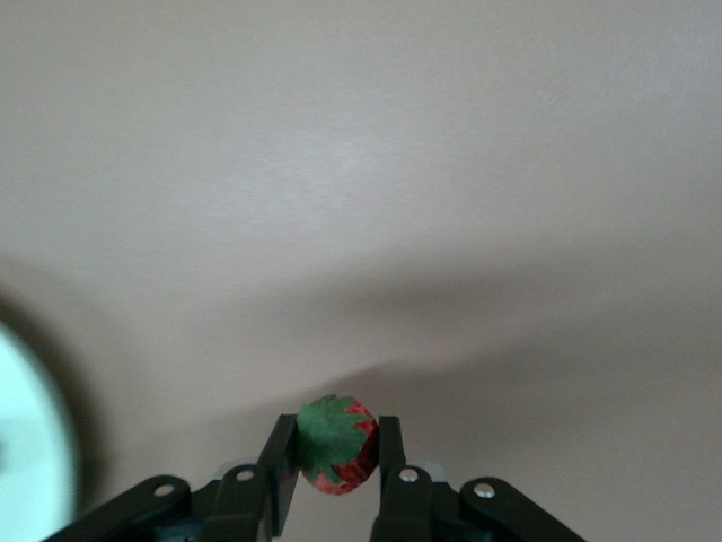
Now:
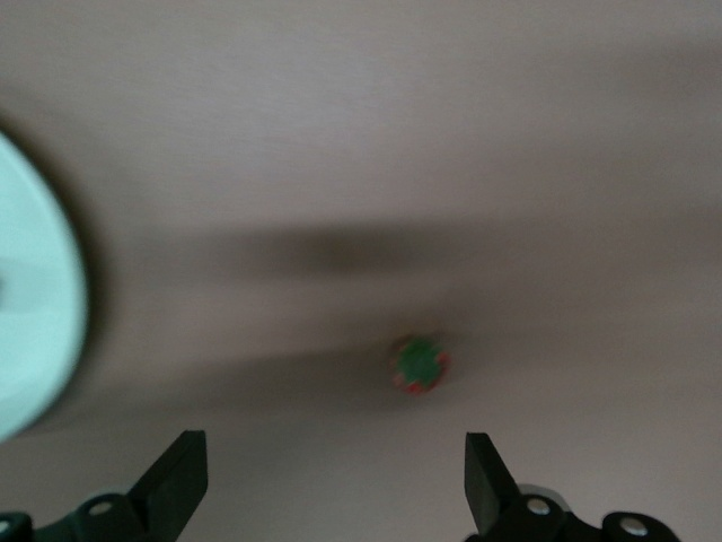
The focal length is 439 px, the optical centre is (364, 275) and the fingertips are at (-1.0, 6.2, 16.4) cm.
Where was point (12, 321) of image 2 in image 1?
[15, 482]
